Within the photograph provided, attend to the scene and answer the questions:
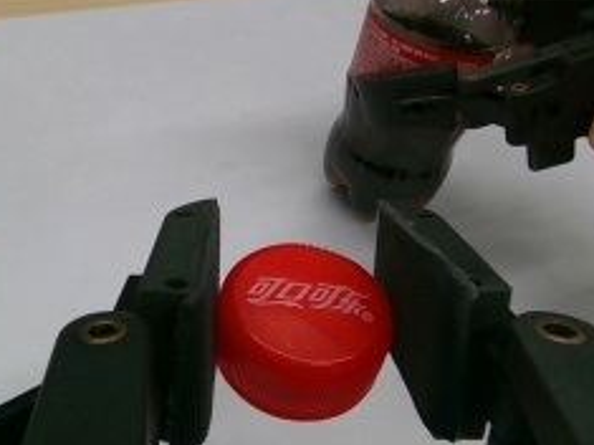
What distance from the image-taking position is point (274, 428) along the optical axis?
0.21 meters

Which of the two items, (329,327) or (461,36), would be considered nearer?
(329,327)

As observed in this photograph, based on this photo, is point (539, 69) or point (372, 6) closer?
point (539, 69)

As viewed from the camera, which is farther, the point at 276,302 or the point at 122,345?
the point at 276,302

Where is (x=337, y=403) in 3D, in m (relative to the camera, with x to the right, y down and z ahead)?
(0.007, 0.030, 0.090)

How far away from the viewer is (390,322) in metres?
0.10

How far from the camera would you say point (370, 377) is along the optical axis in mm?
92

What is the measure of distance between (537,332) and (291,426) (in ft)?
0.53

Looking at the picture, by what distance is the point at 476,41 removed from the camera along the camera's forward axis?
227 mm

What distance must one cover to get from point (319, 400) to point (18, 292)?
7.35 inches

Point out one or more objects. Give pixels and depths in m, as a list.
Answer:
- round red plastic screw cap [304,327]: 0.092 m
- red label [382,49]: 0.237 m

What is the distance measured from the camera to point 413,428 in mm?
229

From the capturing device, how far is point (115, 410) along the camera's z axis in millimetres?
57

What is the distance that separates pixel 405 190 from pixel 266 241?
0.07 meters

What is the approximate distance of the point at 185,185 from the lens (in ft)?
0.95

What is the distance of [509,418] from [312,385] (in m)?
0.03

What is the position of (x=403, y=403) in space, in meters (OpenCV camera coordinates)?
(0.045, 0.077, 0.235)

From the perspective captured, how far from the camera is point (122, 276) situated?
0.803 feet
